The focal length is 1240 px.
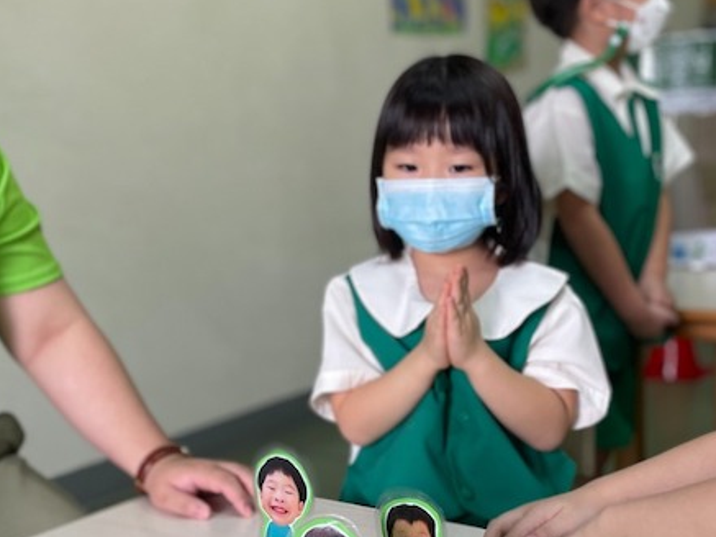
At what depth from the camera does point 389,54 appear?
4.22 meters

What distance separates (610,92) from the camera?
8.18 feet

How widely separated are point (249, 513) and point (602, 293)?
1191mm

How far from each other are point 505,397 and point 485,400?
0.03 metres

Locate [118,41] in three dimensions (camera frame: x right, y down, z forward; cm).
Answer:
(-62, -59, 330)

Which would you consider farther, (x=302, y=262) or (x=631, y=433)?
(x=302, y=262)

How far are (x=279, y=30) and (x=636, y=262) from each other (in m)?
1.61

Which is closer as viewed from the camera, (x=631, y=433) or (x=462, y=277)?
(x=462, y=277)

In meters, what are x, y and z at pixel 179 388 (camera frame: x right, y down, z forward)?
(-0.51, 0.34, 3.51)

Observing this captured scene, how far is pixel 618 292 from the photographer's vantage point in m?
2.33

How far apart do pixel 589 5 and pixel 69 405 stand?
144cm

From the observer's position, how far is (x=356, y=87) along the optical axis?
4079 millimetres

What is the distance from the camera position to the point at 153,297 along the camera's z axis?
3.41 metres

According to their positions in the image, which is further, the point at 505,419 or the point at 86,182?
the point at 86,182

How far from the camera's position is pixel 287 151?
385 cm

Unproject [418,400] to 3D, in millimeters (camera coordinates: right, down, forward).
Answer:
(77, 169, 1571)

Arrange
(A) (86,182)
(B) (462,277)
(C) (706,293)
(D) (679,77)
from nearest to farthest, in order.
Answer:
1. (B) (462,277)
2. (C) (706,293)
3. (A) (86,182)
4. (D) (679,77)

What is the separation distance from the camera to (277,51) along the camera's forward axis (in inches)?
149

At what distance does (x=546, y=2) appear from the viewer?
8.73 ft

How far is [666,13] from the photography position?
2.65 metres

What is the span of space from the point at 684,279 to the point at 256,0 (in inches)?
67.8

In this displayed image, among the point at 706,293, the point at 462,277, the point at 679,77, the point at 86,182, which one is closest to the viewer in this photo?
the point at 462,277

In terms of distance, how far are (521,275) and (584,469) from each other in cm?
54
